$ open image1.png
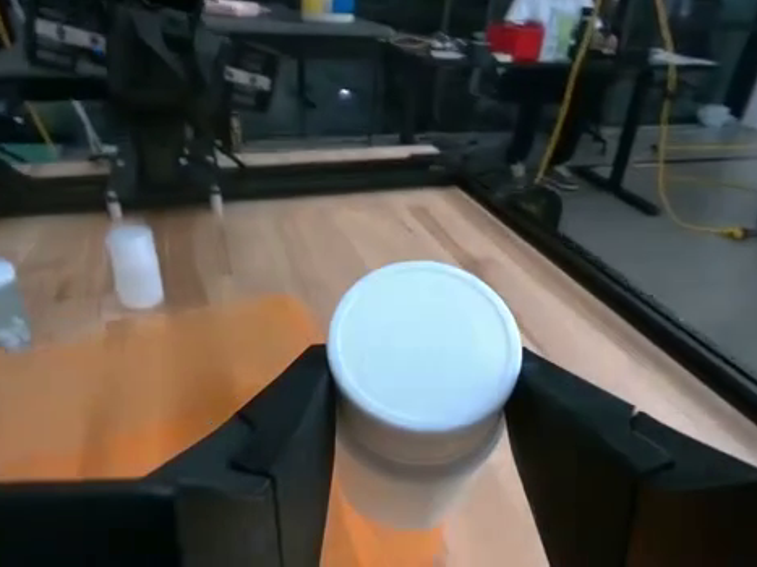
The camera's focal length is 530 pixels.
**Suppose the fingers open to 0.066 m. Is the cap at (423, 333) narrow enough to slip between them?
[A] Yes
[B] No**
A

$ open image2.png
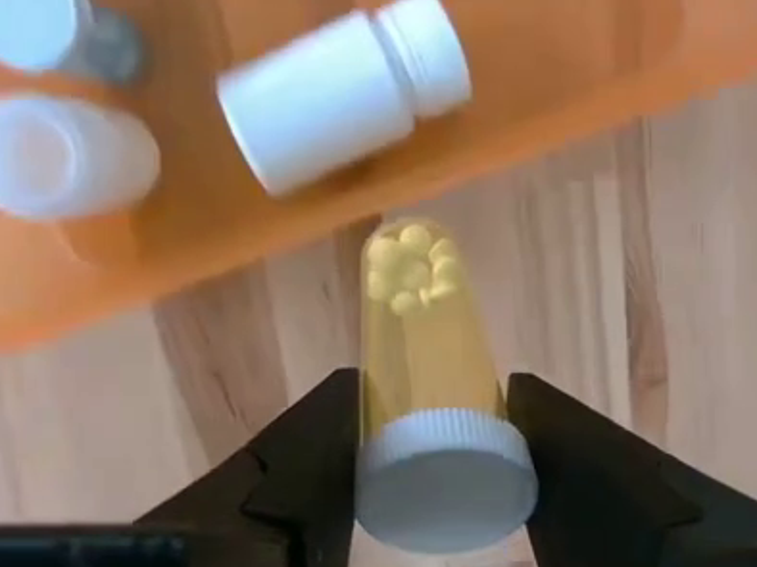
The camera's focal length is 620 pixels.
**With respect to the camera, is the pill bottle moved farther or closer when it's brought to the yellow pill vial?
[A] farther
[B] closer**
B

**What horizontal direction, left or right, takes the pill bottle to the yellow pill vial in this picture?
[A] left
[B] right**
B

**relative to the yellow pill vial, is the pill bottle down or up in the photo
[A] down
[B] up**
B

